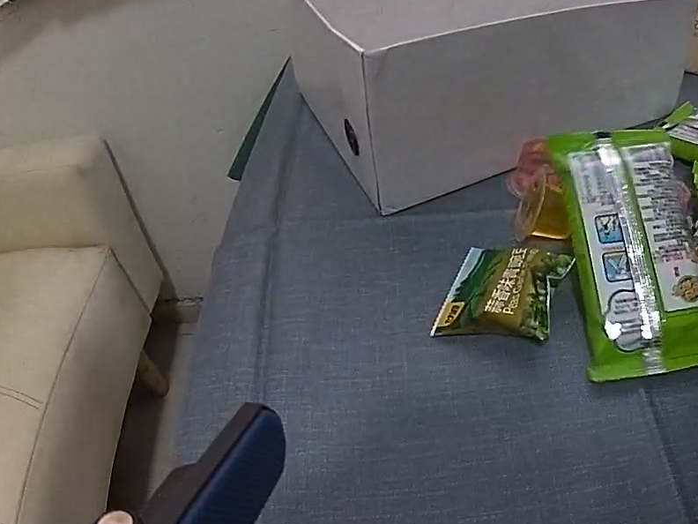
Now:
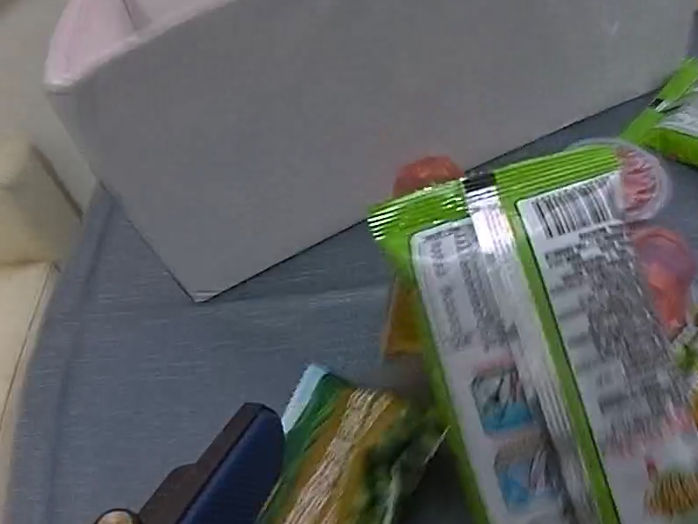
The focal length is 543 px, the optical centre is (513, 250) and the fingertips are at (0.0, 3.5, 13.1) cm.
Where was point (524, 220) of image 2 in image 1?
[624, 154]
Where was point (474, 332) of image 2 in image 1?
[597, 197]
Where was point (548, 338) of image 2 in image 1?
[632, 205]
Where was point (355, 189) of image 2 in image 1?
[479, 158]
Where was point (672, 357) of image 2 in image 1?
[687, 224]
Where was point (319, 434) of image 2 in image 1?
[494, 271]
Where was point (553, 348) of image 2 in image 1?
[634, 209]
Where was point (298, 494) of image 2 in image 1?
[490, 295]
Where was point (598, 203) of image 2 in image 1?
[659, 152]
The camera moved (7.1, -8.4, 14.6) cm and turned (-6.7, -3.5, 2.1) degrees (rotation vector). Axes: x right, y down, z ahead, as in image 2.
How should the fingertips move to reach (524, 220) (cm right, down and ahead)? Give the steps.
In image 1: (624, 154)
Lens distortion: small
Corrected for the turn = (624, 154) rotated by (6.7, 3.5, -2.1) degrees = (658, 80)
Shift in y = 80 − 220 = -140 px
Pixels from centre = 80 − 250 = -170 px
Depth = (focal length × move down − pixels from centre × move ahead) ÷ shift = (543 × (-8.4) − (-170) × 14.6) ÷ (-140) = (-4561.2 − (-2482)) ÷ (-140) = -2079.2 ÷ (-140) = 14.9 cm
Right of the camera = (x − centre x) × depth ÷ focal length = (524 − 513) × 14.9 ÷ 543 = 0.3 cm
Down from the camera = (y − centre y) × depth ÷ focal length = (220 − 250) × 14.9 ÷ 543 = -0.8 cm
Offset = (right, down, depth) − fingertips = (0.3, -0.8, 14.9) − (0.0, 3.5, 13.1) = (0.3, -4.3, 1.8) cm
Between the fingers? no
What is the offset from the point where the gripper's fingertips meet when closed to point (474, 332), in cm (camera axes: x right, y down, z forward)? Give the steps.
In image 1: (597, 197)
Lens distortion: small
Corrected for the turn = (597, 197) rotated by (6.7, 3.5, -2.1) degrees = (630, 127)
Shift in y = 127 − 332 = -205 px
Pixels from centre = 127 − 250 = -123 px
Depth = (focal length × move down − pixels from centre × move ahead) ÷ shift = (543 × (-8.4) − (-123) × 14.6) ÷ (-205) = (-4561.2 − (-1795.8)) ÷ (-205) = -2765.4 ÷ (-205) = 13.5 cm
Right of the camera = (x − centre x) × depth ÷ focal length = (474 − 513) × 13.5 ÷ 543 = -1.0 cm
Down from the camera = (y − centre y) × depth ÷ focal length = (332 − 250) × 13.5 ÷ 543 = 2.0 cm
Offset = (right, down, depth) − fingertips = (-1.0, 2.0, 13.5) − (0.0, 3.5, 13.1) = (-1.0, -1.5, 0.4) cm
Between the fingers? maybe
